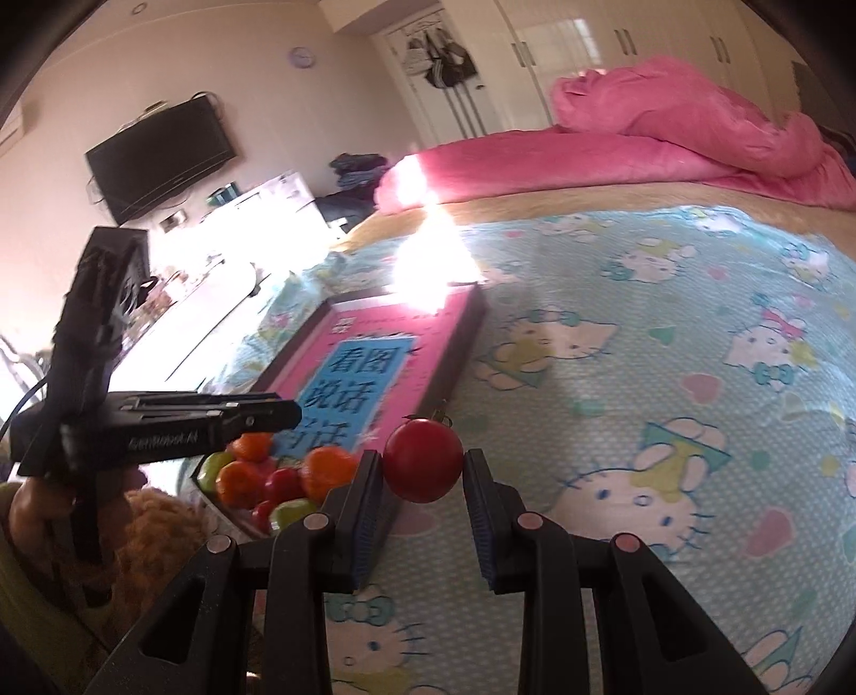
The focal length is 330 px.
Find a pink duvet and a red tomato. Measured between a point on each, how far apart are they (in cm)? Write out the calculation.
Pink duvet: at (628, 141), depth ≈ 47.1 cm
Red tomato: at (423, 454), depth ≈ 11.3 cm
Offset in the image plane ≈ 69.3 cm
Depth offset = 47.1 − 11.3 = 35.8 cm
Total distance = √(offset in the image plane² + depth offset²) = √(69.3² + 35.8²) = 78.0 cm
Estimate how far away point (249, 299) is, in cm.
123.0
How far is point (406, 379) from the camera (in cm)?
29.0
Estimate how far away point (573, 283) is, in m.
0.31
